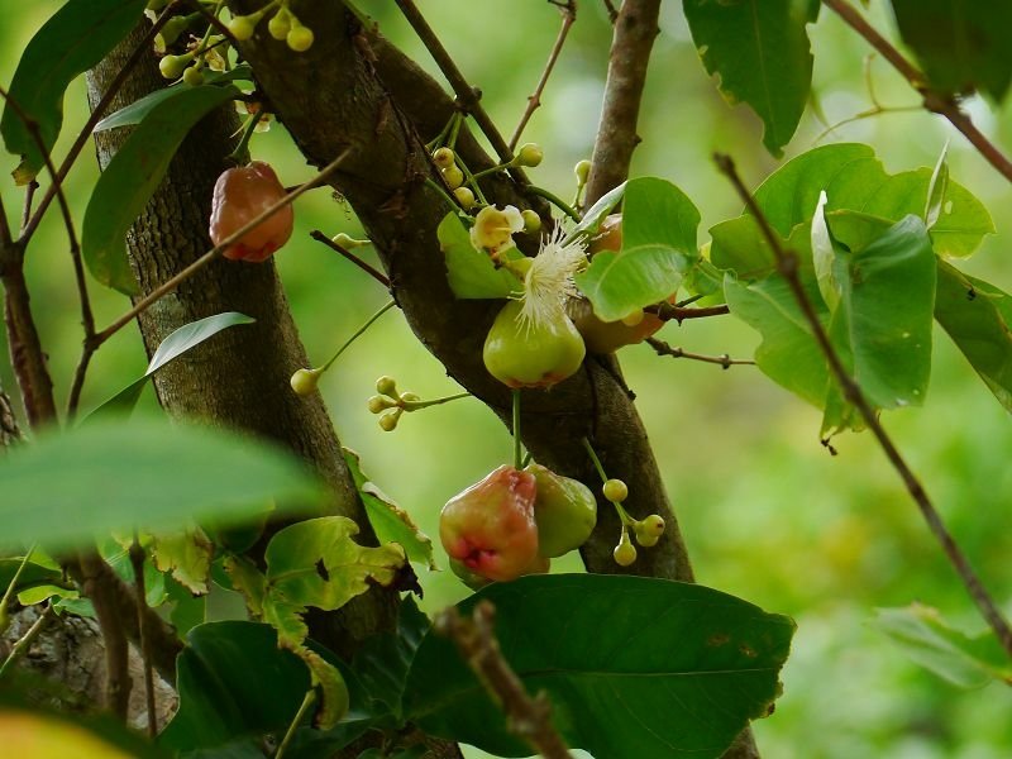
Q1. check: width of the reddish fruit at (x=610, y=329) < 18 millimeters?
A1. no

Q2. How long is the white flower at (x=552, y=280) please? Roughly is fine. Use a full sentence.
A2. Judging from the image, the white flower at (x=552, y=280) is about 37 millimeters long.

